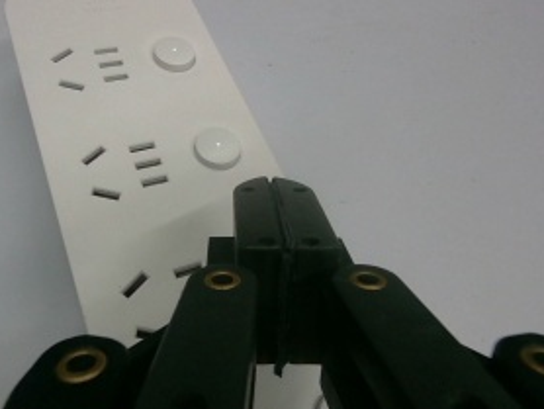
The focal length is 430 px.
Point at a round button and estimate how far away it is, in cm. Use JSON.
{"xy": [173, 53], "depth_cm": 14.5}
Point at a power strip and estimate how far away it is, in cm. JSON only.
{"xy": [151, 139], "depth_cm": 12.9}
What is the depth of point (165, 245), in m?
0.11
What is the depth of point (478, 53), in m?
0.24
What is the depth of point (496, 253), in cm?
17.3
